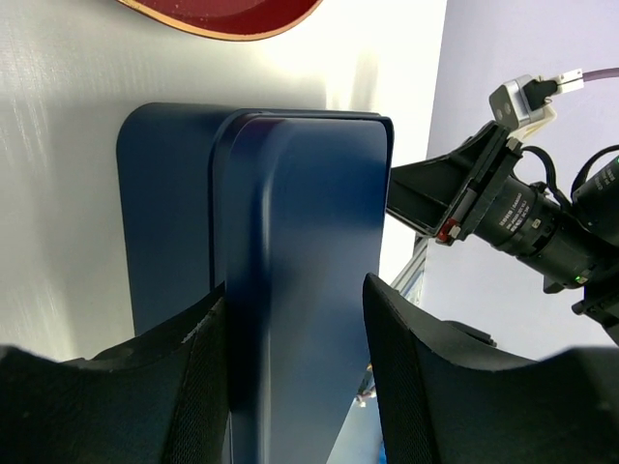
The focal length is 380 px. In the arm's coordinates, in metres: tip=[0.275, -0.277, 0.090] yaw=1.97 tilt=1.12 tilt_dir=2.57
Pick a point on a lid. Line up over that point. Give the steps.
Lid: at (301, 243)
Going straight down, the gripper lands at: (301, 280)
Gap right in the image ≈ -0.006 m
Gap up in the image ≈ 0.019 m
Image right, in the arm's axes = (cos(yaw), sin(yaw)) = (cos(1.97), sin(1.97)) = (-0.389, 0.921)
Image up, in the arm's axes = (-sin(yaw), cos(yaw)) = (-0.921, -0.389)
Move = gap right * image right + gap up * image up = -0.006 * (-0.389, 0.921) + 0.019 * (-0.921, -0.389) = (-0.015, -0.013) m
Goal = tip + move = (0.275, -0.277) + (-0.015, -0.013) = (0.260, -0.290) m
Distance to move = sqrt((-0.015)^2 + (-0.013)^2) = 0.01985 m
Lined up to begin with (within 0.02 m)? 0.01985 < 0.02, so yes
